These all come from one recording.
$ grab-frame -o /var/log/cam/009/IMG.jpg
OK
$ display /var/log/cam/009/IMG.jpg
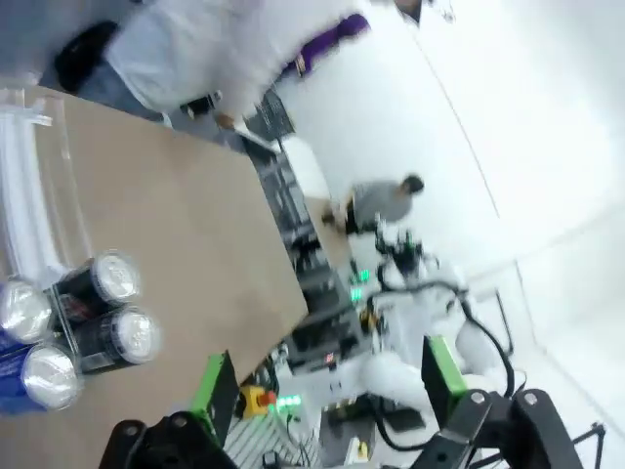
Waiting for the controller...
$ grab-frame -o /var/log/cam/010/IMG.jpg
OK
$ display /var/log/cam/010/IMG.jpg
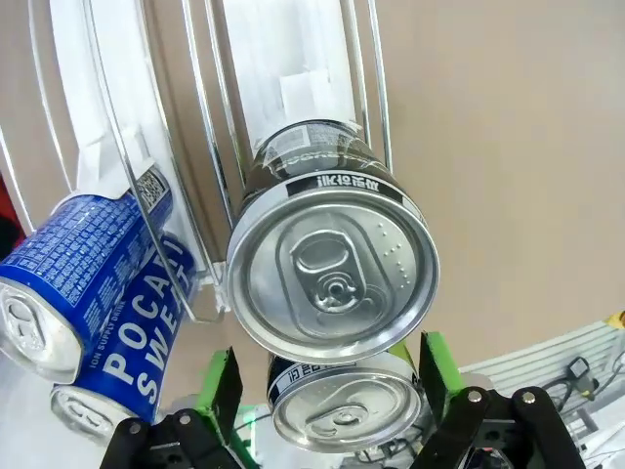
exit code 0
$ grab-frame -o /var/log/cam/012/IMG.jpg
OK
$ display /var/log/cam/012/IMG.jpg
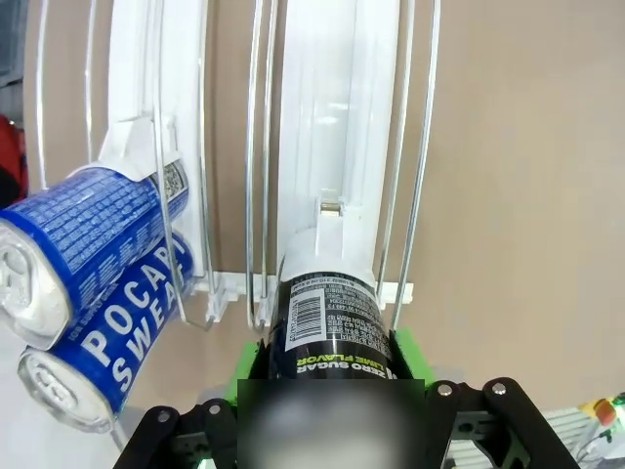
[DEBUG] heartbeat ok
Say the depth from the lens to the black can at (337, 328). It's about 0.12 metres away.
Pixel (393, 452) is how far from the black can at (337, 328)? About 0.05 metres, straight-line.
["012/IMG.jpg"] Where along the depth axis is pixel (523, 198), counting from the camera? About 0.22 metres from the camera.
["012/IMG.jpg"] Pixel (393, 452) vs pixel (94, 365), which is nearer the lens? Should be pixel (393, 452).
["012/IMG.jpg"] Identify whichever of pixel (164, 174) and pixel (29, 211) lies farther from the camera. That's pixel (164, 174).
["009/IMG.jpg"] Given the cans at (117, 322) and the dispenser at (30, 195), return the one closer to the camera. Pretty sure it's the cans.
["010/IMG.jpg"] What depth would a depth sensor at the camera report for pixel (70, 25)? Looks like 0.15 metres.
